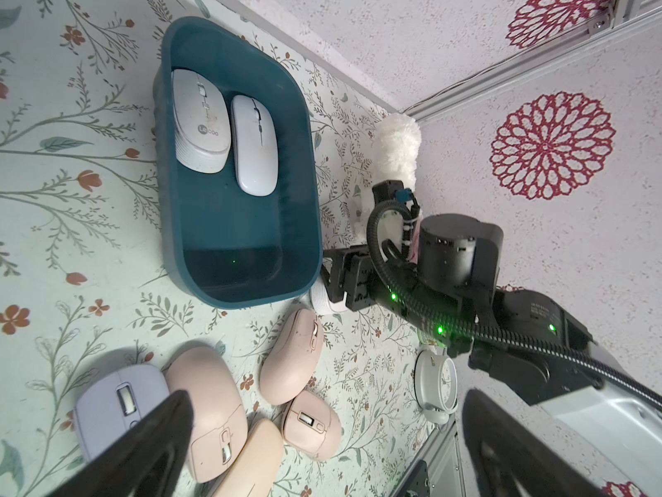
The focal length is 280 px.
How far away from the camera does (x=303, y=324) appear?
1.115 feet

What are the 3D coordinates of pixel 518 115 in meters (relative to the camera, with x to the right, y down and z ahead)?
(0.422, -0.281, 0.622)

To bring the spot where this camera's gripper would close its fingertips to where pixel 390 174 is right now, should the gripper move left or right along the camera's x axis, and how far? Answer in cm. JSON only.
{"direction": "right", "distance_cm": 9.1}

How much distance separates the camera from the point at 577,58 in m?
0.549

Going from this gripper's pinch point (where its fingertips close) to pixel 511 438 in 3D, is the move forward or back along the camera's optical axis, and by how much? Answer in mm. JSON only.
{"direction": "back", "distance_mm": 24}

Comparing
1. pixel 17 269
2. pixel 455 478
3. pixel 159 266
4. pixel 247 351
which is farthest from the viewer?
pixel 455 478

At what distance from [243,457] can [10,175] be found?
0.950 feet

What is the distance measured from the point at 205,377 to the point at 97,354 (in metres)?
0.083

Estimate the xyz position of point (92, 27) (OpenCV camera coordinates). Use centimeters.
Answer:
(-20.3, -17.7, 23.4)

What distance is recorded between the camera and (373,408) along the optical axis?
46.7 cm

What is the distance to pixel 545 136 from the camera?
59.1 cm

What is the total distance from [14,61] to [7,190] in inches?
3.54

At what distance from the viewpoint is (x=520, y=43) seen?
0.553 meters

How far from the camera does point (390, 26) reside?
18.58 inches

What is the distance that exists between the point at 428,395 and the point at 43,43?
698 millimetres

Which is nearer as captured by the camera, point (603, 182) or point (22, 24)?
point (22, 24)

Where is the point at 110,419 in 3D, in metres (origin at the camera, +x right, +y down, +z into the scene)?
(-0.155, 0.113, 0.195)

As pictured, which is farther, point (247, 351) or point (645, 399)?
point (247, 351)

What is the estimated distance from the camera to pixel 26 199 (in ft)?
0.644

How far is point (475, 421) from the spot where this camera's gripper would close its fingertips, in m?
0.046

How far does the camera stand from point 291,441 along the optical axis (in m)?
0.319

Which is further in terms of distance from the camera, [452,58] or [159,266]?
[452,58]

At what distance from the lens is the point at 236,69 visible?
0.303 m

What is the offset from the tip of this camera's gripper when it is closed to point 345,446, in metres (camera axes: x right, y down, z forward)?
(0.021, 0.222, 0.314)

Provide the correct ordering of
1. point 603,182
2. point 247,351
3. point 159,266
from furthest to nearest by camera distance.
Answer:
point 603,182 > point 247,351 > point 159,266

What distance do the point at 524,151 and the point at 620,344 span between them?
40.1 centimetres

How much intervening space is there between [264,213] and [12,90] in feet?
0.706
